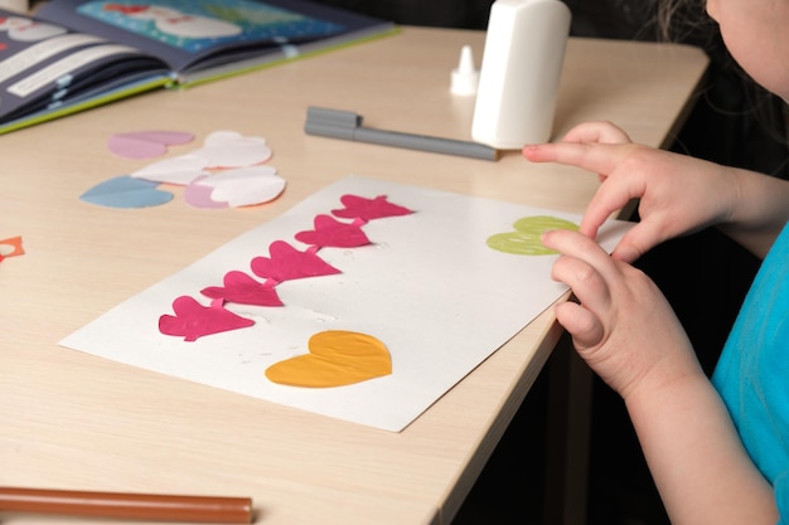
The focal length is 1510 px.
**What would you say the width of the gray marker located at (387, 139) is? No need to be exact.**
11 millimeters.

**Among the lilac paper heart located at (145, 142) and the gray marker located at (387, 139), which one is larger lengthwise?**
The gray marker.

**Which has the larger distance to the camera, the lilac paper heart located at (145, 142) or the green paper heart located at (528, 236)?**
The lilac paper heart.

**Distance of the pink paper cutout located at (199, 320) from the lens? No need to be exact.**
881 millimeters.

**How long is the pink paper cutout located at (199, 320) from one end to the other? No need to be exact.**
55 millimeters.

